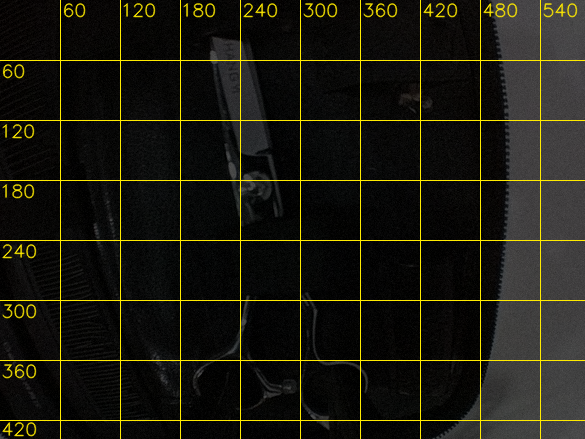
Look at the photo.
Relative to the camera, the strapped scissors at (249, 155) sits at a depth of 7.7 centimetres.
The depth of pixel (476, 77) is 7.1 centimetres.
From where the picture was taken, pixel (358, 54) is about 6.9 centimetres away.
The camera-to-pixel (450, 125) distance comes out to 7.5 centimetres.
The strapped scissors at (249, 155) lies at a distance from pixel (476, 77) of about 6.8 centimetres.
